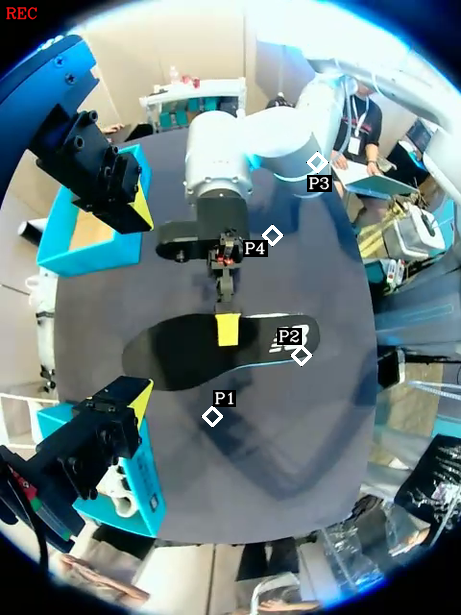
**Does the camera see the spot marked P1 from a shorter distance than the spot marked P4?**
Yes

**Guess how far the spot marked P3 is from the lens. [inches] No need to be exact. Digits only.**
9

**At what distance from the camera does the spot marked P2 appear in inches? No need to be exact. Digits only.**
10

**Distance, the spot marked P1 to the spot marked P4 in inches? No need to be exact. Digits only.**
19

